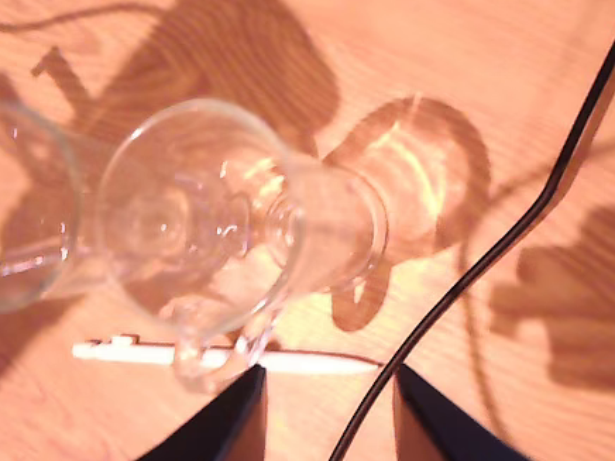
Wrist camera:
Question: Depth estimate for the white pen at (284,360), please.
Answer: Around 27.7 cm.

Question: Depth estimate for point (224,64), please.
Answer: Around 29.8 cm.

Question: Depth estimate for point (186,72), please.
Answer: Around 30.4 cm.

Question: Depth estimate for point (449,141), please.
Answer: Around 26.2 cm.

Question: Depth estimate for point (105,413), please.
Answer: Around 31.3 cm.

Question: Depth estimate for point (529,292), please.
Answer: Around 24.9 cm.

